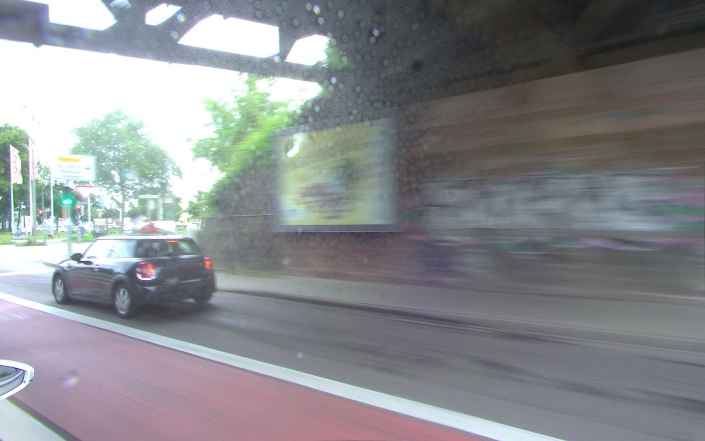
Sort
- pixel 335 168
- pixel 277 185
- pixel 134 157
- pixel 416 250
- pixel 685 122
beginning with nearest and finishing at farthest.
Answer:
pixel 685 122
pixel 416 250
pixel 335 168
pixel 277 185
pixel 134 157

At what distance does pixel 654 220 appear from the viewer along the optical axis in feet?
20.5

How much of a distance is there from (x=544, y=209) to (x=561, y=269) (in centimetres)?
116

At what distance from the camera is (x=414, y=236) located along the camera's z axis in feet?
27.8

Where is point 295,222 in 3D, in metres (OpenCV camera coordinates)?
(-1.63, -0.13, 10.17)

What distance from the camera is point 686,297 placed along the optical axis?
5.99 meters

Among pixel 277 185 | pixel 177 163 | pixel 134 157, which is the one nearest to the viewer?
pixel 277 185

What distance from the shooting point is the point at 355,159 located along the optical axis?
909 cm

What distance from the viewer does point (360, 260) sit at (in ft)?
30.4

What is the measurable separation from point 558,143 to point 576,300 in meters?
2.88

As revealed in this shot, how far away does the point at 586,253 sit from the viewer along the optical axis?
670 centimetres

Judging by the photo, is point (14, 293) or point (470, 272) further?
point (14, 293)

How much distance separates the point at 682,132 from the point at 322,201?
7329mm

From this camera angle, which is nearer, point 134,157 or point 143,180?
point 134,157

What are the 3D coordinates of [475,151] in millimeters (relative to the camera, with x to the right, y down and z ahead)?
(2656, -1567, 7797)

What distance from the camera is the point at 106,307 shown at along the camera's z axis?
721 centimetres

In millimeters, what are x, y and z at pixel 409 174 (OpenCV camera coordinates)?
(1355, -1208, 8605)

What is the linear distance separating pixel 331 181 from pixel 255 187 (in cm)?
311

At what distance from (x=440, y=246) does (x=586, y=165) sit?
317cm

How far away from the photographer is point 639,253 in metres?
6.28

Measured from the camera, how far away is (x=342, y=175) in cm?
927

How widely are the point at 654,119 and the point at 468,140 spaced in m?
3.15

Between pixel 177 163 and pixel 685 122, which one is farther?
pixel 177 163
